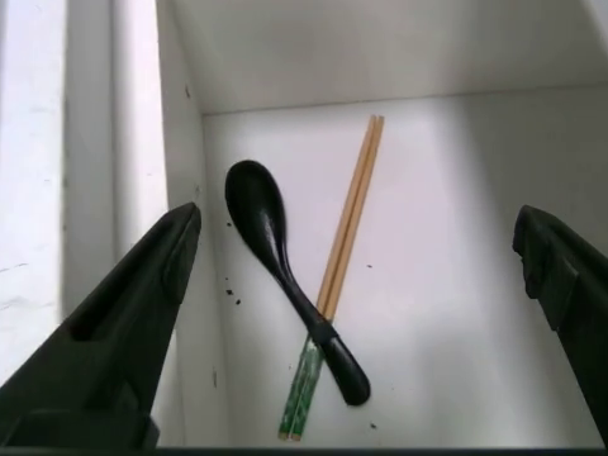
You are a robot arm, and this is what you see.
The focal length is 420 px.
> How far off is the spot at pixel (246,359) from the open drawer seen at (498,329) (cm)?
Approximately 16.9 centimetres
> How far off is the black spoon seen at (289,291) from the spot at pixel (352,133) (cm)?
Approximately 13.2 centimetres
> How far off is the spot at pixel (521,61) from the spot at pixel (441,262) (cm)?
Approximately 16.1 centimetres
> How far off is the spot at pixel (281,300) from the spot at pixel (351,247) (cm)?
Approximately 6.0 centimetres
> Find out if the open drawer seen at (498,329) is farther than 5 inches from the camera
Yes
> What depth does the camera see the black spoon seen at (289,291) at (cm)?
Approximately 26.9 centimetres
